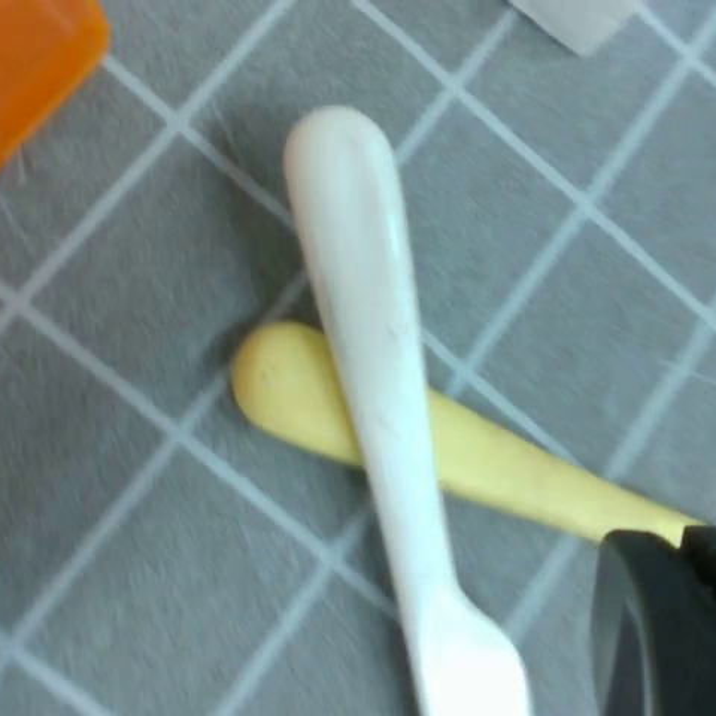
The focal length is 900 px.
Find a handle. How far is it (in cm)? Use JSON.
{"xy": [340, 163], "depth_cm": 19.9}
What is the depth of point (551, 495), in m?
0.210
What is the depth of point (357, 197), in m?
0.199
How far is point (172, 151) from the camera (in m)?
0.206
